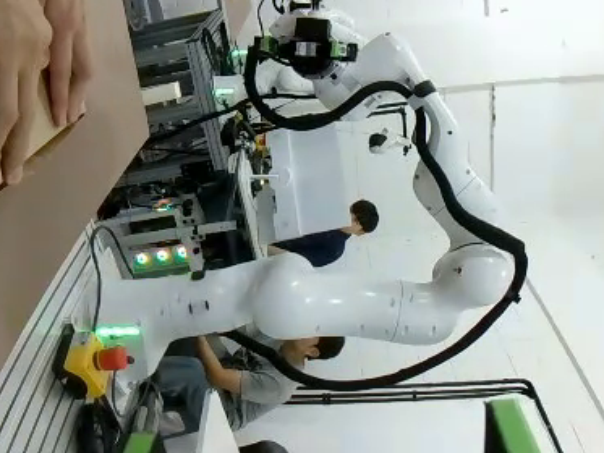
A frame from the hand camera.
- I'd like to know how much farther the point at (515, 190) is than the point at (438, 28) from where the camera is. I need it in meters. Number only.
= 0.60
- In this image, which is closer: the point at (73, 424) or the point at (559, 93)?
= point at (73, 424)
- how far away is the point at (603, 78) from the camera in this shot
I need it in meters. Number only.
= 3.90
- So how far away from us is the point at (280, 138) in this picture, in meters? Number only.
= 2.68
